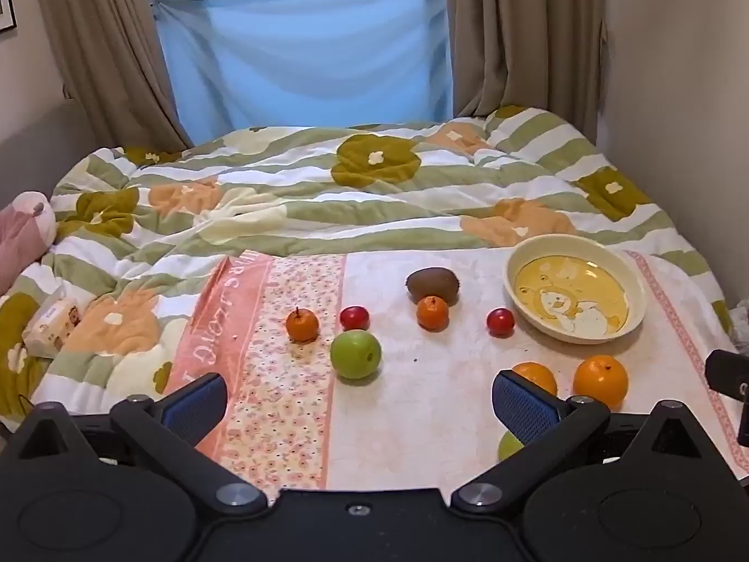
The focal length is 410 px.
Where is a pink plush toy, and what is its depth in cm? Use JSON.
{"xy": [21, 232], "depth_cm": 79.7}
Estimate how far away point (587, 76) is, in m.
1.294
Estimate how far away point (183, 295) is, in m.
0.888
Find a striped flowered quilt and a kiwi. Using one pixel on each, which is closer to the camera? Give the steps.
Striped flowered quilt: pixel (146, 225), depth ≈ 105.2 cm
Kiwi: pixel (428, 282), depth ≈ 50.4 cm
Compare the depths: 50.4 < 105.2
Closer to the camera: kiwi
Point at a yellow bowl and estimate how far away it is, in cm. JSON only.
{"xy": [548, 245], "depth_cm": 54.9}
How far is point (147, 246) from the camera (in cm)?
101.6
